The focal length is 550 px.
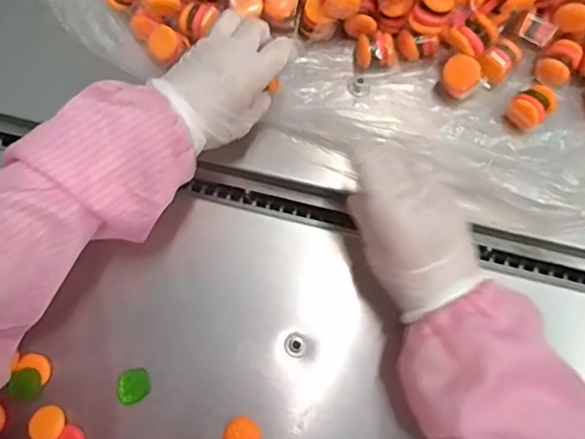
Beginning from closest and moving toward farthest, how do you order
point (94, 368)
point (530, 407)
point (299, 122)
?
point (530, 407) < point (299, 122) < point (94, 368)

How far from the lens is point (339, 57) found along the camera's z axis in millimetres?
502

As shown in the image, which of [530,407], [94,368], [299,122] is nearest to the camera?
[530,407]

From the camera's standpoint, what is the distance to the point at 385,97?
491 mm

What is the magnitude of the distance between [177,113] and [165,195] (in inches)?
2.35

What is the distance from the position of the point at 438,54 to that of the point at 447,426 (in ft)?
1.032

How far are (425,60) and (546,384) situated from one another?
0.940ft

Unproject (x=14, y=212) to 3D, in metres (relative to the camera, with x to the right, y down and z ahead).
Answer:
(-0.173, -0.005, 0.335)

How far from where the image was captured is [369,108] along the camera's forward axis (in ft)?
1.594

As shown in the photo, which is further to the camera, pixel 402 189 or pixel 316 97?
pixel 316 97

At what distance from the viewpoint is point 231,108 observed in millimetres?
413

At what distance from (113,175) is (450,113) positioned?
29.4 cm

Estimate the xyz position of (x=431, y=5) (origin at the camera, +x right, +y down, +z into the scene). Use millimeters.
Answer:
(113, -174, 460)

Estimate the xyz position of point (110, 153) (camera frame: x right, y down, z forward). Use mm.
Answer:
(-120, -44, 359)

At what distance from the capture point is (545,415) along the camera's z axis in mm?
345

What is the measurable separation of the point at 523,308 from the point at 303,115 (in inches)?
8.96

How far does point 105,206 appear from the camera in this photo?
1.190ft

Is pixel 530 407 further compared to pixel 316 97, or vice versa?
pixel 316 97

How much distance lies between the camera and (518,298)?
0.368 metres

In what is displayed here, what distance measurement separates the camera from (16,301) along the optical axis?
0.365m

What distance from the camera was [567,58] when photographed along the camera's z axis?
47.6 cm

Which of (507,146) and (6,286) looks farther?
(507,146)

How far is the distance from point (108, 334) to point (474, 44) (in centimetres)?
42.4
